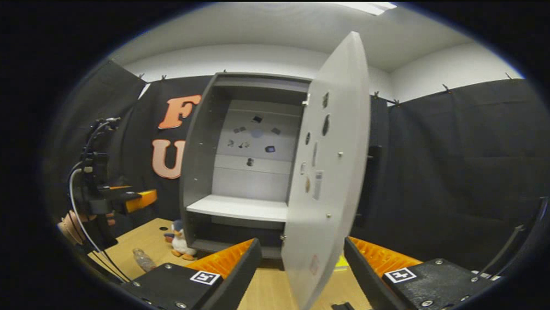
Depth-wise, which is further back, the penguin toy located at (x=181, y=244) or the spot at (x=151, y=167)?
the spot at (x=151, y=167)
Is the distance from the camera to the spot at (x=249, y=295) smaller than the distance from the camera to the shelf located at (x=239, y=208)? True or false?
true
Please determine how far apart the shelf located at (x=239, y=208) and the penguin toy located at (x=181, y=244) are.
approximately 34.2 cm
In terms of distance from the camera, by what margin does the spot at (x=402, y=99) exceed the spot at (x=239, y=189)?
approximately 67.3 cm
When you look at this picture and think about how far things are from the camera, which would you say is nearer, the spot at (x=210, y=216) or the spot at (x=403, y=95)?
the spot at (x=210, y=216)
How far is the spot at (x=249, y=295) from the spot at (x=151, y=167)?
approximately 106.4 cm
